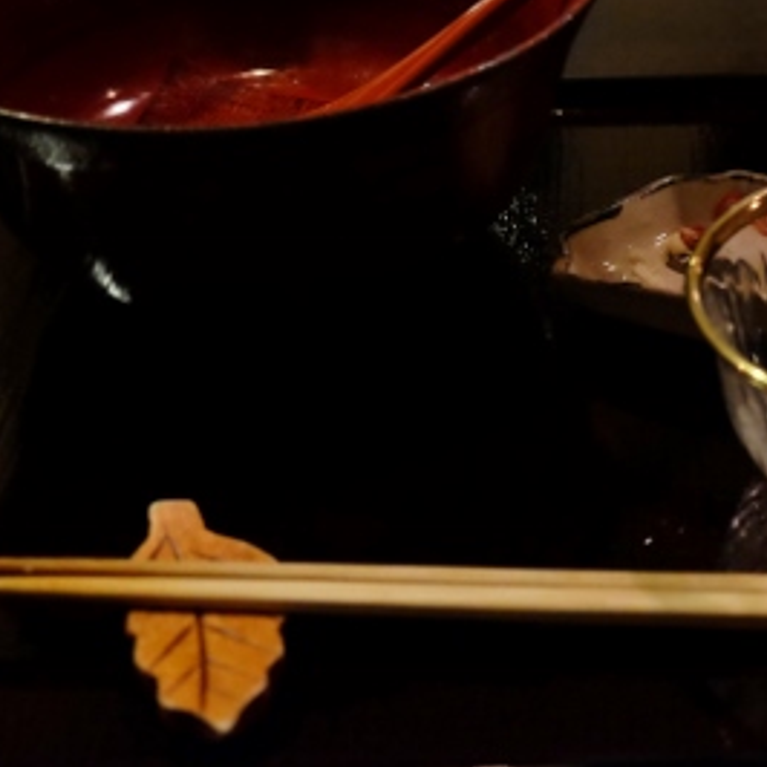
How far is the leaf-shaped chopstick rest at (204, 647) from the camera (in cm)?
32.8
